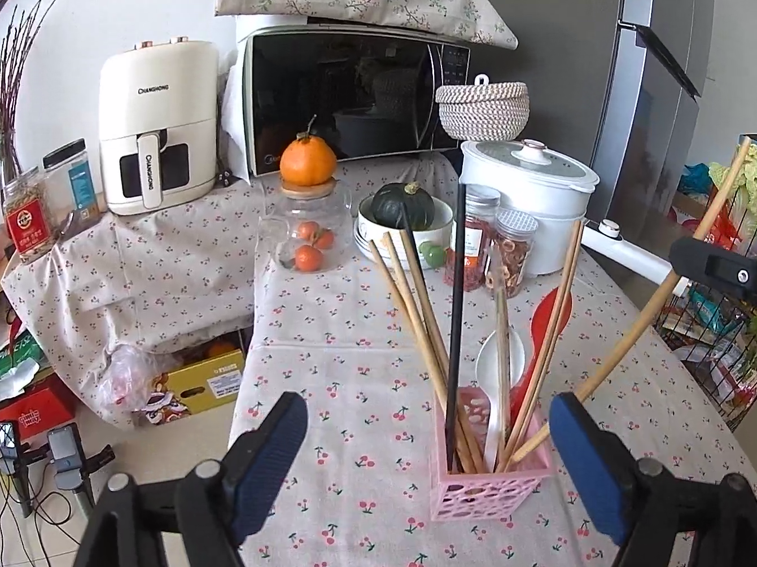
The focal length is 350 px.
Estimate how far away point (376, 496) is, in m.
0.263
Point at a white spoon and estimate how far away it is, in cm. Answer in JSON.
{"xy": [487, 360], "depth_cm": 23.9}
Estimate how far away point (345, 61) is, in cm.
46.4
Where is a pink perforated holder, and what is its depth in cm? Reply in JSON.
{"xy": [456, 496], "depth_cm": 21.3}
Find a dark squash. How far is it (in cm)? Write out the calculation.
Location: (393, 203)
Endpoints: (372, 202), (434, 208)
Apparent size = √((434 − 372)² + (208 − 202)²) = 62 px
Real size ≈ 9.5 cm
Depth = focal length × real size ÷ apparent size = 350 × 9.5 ÷ 62 = 53.6 cm
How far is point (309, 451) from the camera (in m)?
0.287
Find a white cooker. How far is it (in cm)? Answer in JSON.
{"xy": [541, 183], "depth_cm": 43.9}
